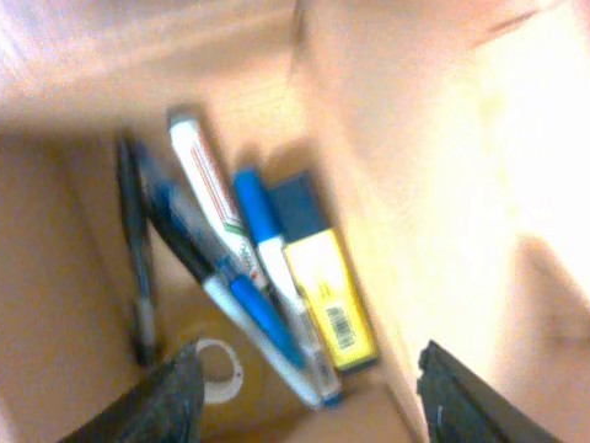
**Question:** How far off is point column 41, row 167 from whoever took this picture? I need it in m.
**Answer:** About 0.194 meters.

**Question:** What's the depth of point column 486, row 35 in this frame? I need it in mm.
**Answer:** 206 millimeters from the camera.

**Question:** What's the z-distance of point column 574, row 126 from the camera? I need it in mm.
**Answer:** Around 187 millimeters.

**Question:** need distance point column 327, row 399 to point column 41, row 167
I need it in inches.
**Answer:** I'd say 7.5 inches.

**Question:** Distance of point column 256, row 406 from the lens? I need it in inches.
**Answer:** 9.1 inches from the camera.

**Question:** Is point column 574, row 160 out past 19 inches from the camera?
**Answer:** nope

